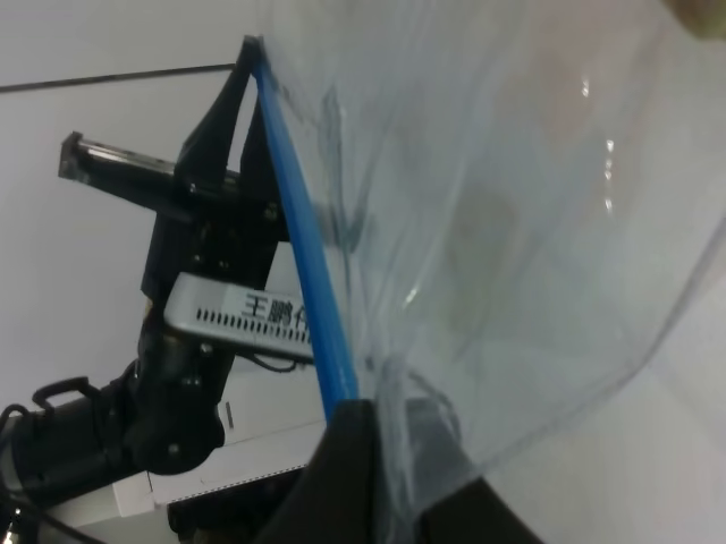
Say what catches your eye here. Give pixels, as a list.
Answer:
- strip [301,261]

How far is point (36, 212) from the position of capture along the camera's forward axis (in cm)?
74.3

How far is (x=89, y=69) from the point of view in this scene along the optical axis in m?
0.684

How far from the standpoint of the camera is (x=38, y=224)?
0.749 m
